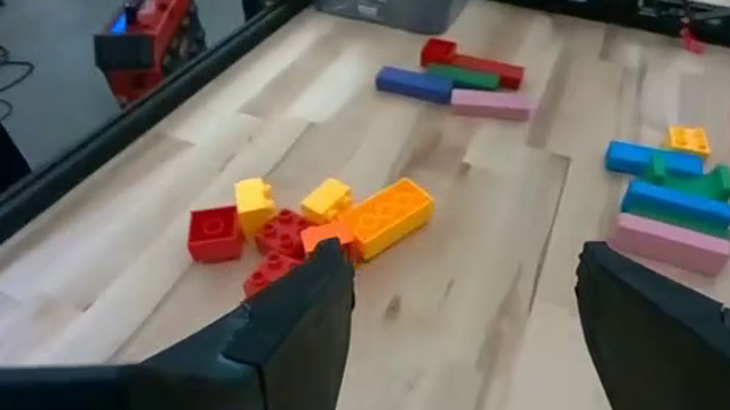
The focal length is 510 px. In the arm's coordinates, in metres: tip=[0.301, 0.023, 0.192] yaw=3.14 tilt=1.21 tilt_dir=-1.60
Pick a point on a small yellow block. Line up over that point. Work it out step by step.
Small yellow block: at (324, 205)
Going straight down, the gripper lands: below the image
Error right in the image ≈ -0.068 m
Error up in the image ≈ 0.184 m
Image right, in the arm's axes = (cos(yaw), sin(yaw)) = (cos(3.14), sin(3.14)) = (-1.000, 0.002)
Image up, in the arm's axes = (-sin(yaw), cos(yaw)) = (-0.002, -1.000)
Move = error right * image right + error up * image up = -0.068 * (-1.000, 0.002) + 0.184 * (-0.002, -1.000) = (0.068, -0.184) m
Goal = tip + move = (0.301, 0.023) + (0.068, -0.184) = (0.369, -0.161) m
Distance to move = sqrt(0.068^2 + (-0.184)^2) = 0.196 m
Lined up already (within 0.02 m)? 0.196 >= 0.02, so no
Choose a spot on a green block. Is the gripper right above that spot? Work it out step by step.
Green block: at (476, 81)
Going straight down, the gripper lands: below the image
Error right in the image ≈ 0.055 m
Error up in the image ≈ 0.375 m
Image right, in the arm's axes = (cos(yaw), sin(yaw)) = (cos(3.14), sin(3.14)) = (-1.000, 0.002)
Image up, in the arm's axes = (-sin(yaw), cos(yaw)) = (-0.002, -1.000)
Move = error right * image right + error up * image up = 0.055 * (-1.000, 0.002) + 0.375 * (-0.002, -1.000) = (-0.056, -0.375) m
Goal = tip + move = (0.301, 0.023) + (-0.056, -0.375) = (0.245, -0.352) m
Distance to move = sqrt((-0.056)^2 + (-0.375)^2) = 0.379 m
Lined up (within 0.02 m)? 0.379 >= 0.02, so no
